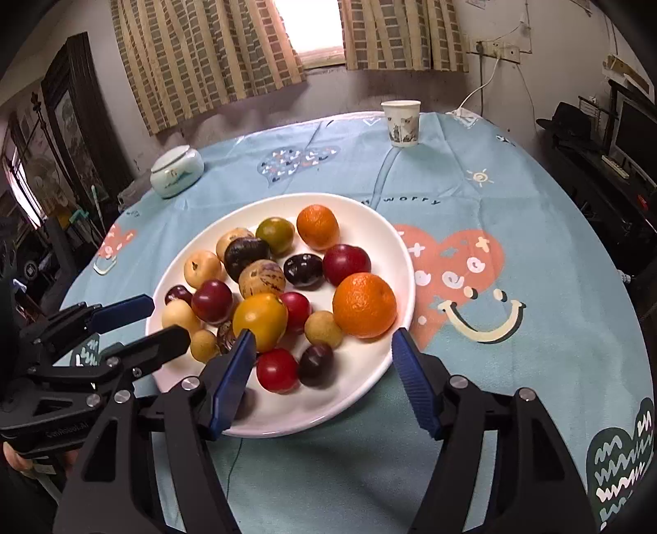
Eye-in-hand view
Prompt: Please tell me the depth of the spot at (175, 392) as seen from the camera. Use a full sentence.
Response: The camera is separated from the spot at (175, 392) by 0.065 m.

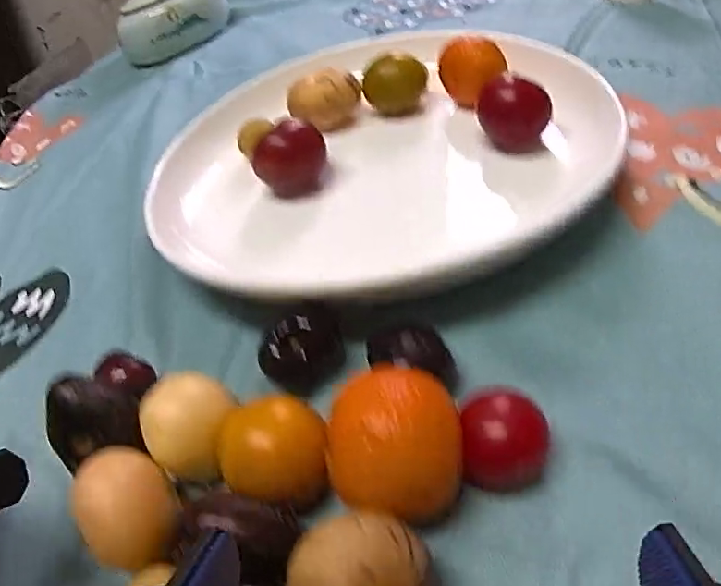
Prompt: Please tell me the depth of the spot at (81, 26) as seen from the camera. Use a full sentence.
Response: The camera is separated from the spot at (81, 26) by 1.392 m.

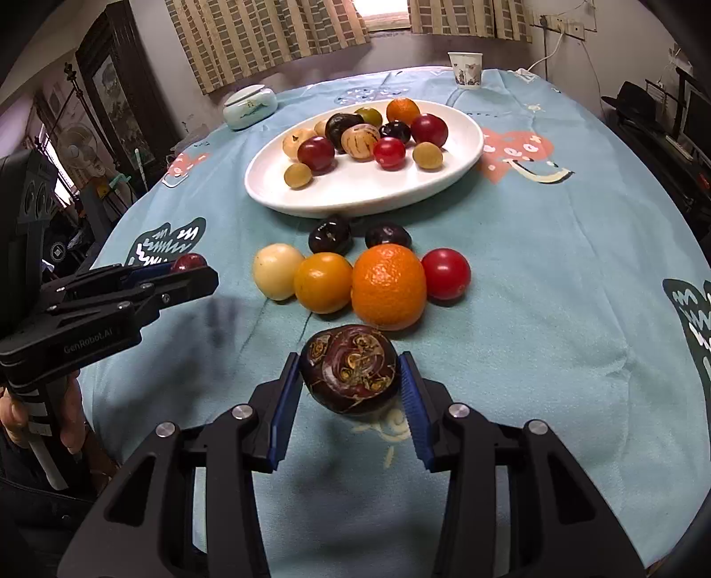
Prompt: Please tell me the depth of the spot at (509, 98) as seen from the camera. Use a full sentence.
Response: The camera is separated from the spot at (509, 98) by 0.331 m.

